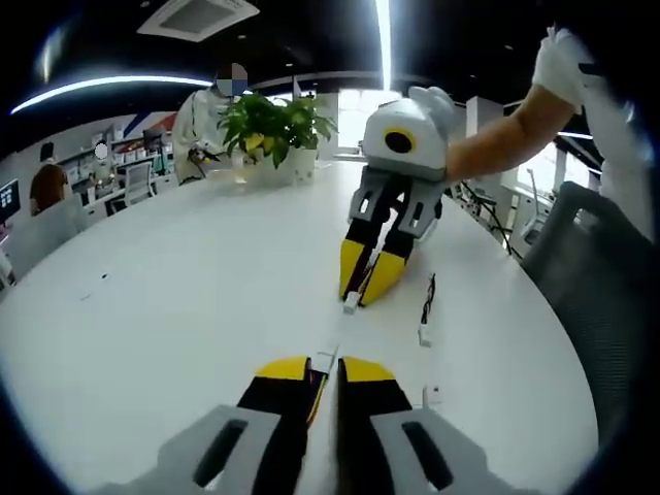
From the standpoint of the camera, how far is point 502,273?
0.22 meters

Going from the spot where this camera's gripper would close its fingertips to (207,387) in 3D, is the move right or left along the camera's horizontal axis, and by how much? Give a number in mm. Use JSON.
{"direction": "left", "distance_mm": 74}

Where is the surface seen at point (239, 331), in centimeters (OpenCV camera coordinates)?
(-6.8, 5.8, 15.1)

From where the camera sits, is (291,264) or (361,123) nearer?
(291,264)

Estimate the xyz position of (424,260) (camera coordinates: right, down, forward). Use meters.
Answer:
(0.119, 0.005, 0.252)

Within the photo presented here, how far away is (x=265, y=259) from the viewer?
0.818 ft

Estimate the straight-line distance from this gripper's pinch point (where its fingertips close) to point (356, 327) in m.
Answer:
0.04

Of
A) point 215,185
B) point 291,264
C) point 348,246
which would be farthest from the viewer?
point 215,185

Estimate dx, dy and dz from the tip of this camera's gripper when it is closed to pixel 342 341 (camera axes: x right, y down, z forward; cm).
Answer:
(1.3, 1.1, 2.3)

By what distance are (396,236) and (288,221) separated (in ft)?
0.76

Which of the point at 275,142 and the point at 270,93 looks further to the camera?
the point at 270,93

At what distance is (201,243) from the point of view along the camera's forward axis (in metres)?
0.28

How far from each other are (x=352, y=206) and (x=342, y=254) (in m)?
0.05

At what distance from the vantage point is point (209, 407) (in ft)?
0.30

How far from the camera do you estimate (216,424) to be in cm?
4.4

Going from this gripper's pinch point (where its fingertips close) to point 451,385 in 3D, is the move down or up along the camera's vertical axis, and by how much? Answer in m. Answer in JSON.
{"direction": "down", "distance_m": 0.034}

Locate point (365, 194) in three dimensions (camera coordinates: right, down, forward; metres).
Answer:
(0.036, -0.059, 0.202)

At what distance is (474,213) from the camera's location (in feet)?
10.04

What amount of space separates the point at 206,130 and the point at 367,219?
1.34 meters

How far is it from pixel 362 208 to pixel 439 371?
0.511 ft

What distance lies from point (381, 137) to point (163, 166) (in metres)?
4.49

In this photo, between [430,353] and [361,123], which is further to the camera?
[361,123]

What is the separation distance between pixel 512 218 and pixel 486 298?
3927mm

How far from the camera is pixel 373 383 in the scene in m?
0.08

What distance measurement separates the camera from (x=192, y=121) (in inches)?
37.20

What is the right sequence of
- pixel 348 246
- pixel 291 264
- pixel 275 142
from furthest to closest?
1. pixel 275 142
2. pixel 291 264
3. pixel 348 246

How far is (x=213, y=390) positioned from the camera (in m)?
0.10
